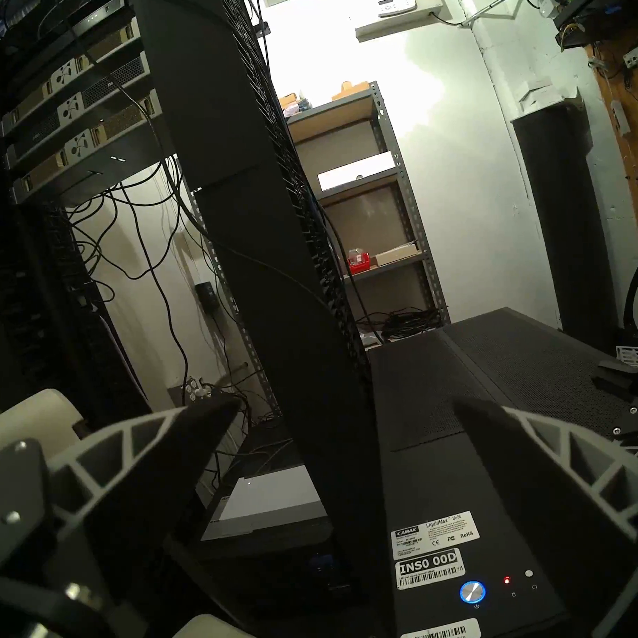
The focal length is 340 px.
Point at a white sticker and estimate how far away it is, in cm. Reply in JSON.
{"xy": [455, 529], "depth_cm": 25.7}
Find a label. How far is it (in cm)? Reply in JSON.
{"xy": [421, 570], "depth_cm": 23.0}
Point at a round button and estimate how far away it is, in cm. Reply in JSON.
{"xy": [474, 589], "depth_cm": 20.1}
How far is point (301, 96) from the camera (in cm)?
163.2
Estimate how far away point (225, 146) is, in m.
0.473
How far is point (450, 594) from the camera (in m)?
0.204
